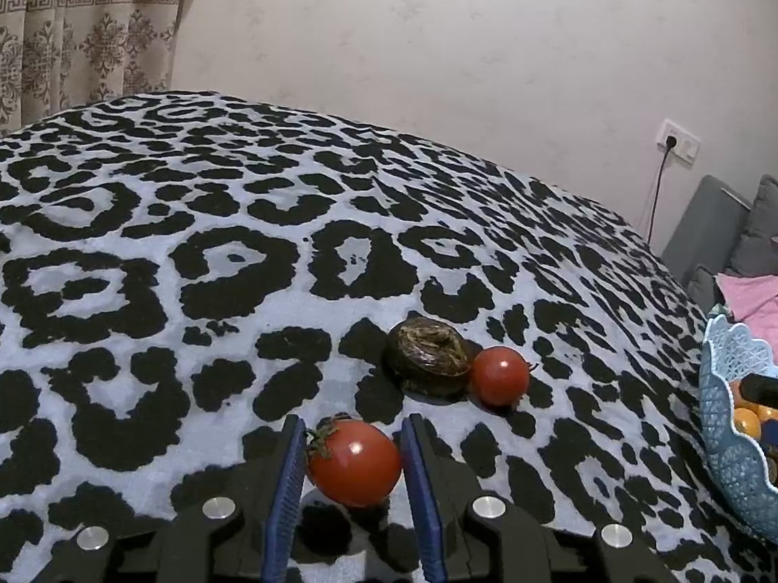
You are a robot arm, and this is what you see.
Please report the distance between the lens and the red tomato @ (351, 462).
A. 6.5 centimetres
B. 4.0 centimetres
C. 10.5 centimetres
C.
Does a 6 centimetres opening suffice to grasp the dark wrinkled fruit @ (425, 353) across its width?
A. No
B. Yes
B.
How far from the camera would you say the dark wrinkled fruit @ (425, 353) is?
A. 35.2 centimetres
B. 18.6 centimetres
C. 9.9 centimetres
B.
